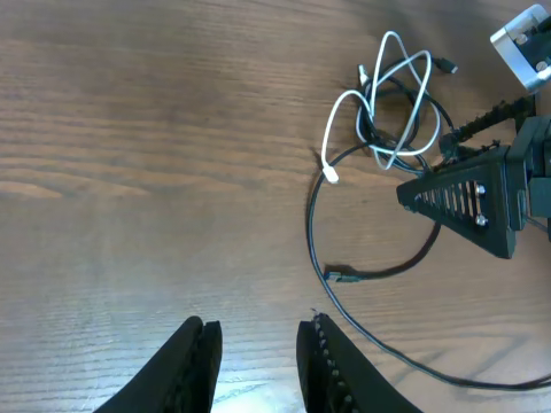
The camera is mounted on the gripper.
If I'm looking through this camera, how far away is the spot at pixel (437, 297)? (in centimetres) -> Roughly 40.5 centimetres.
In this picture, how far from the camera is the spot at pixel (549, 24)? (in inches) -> Roughly 8.1 inches.
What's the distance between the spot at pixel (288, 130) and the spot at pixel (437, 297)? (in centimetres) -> Roughly 23.9 centimetres.
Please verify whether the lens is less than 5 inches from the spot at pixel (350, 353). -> Yes.
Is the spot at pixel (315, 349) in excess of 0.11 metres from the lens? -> No.
